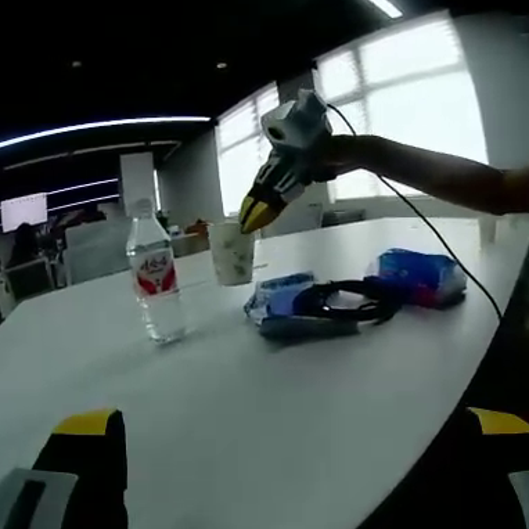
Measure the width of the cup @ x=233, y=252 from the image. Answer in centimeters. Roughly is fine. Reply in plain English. The span of the cup @ x=233, y=252 from edge to edge is 6 cm.
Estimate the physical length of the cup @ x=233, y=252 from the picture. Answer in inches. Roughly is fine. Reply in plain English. The actual length of the cup @ x=233, y=252 is close to 4 in.
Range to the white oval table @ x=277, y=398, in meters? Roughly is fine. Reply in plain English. The distance from the camera to the white oval table @ x=277, y=398 is 0.21 m.
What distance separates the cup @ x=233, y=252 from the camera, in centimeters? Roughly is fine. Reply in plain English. The cup @ x=233, y=252 is at a depth of 39 cm.
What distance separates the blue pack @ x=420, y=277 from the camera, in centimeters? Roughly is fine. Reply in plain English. The blue pack @ x=420, y=277 has a depth from the camera of 37 cm.
